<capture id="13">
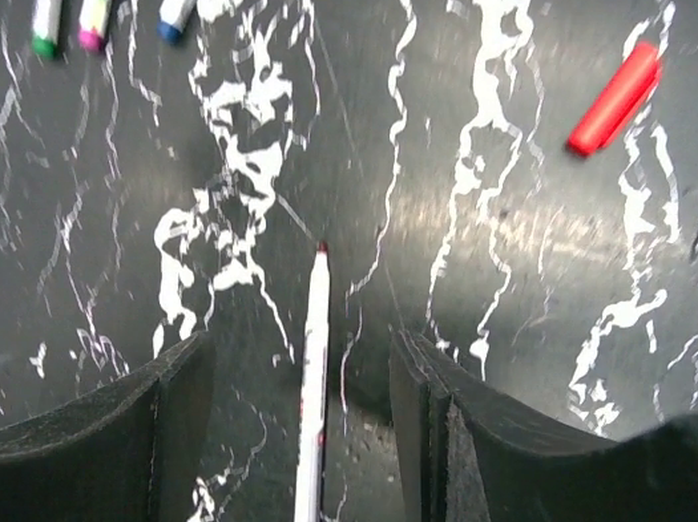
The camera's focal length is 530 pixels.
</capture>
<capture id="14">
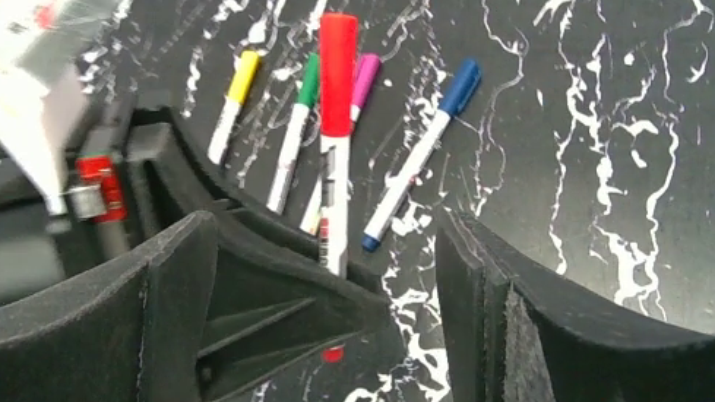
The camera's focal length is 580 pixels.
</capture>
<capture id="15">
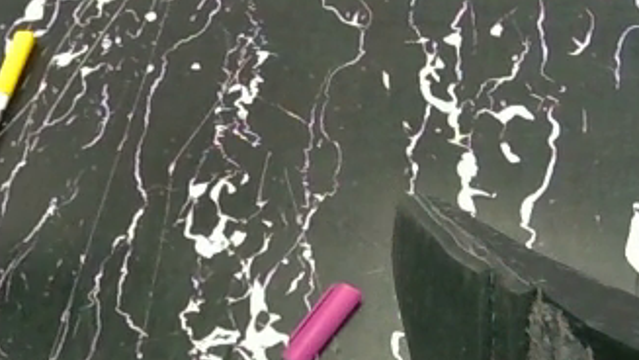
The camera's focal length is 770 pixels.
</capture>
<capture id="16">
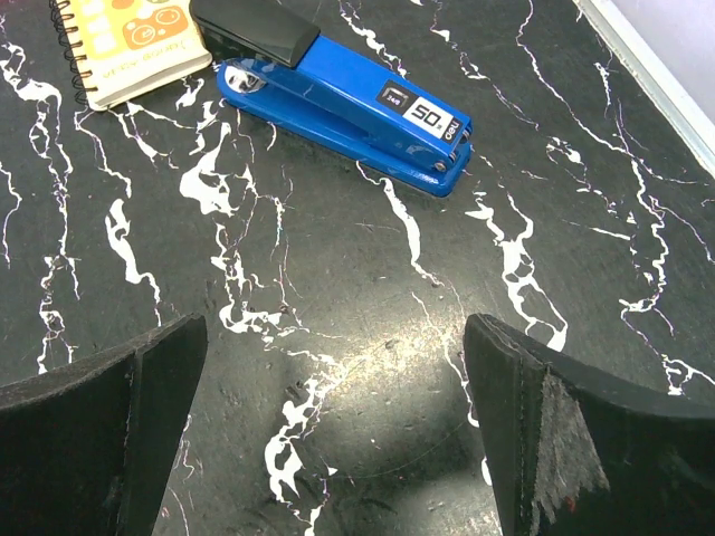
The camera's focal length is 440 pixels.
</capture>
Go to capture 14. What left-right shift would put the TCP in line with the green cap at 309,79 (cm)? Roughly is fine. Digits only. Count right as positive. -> -2
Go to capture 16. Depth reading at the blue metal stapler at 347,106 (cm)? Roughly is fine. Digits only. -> 20
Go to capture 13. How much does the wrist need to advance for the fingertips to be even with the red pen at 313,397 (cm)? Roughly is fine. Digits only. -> 2
